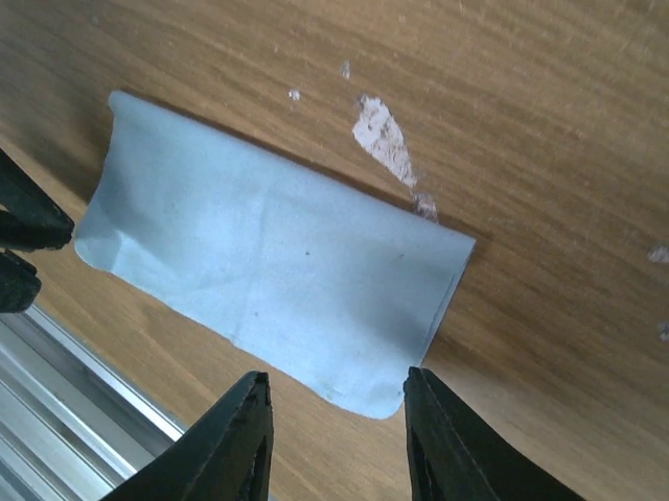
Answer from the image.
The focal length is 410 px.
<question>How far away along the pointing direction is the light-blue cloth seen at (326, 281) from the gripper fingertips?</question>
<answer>4.4 cm</answer>
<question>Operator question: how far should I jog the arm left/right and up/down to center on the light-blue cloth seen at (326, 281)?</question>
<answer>Left 0.4 cm and up 0.5 cm</answer>
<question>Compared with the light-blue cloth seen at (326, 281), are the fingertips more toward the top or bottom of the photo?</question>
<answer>Bottom</answer>
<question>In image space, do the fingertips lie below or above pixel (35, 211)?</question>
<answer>Below</answer>
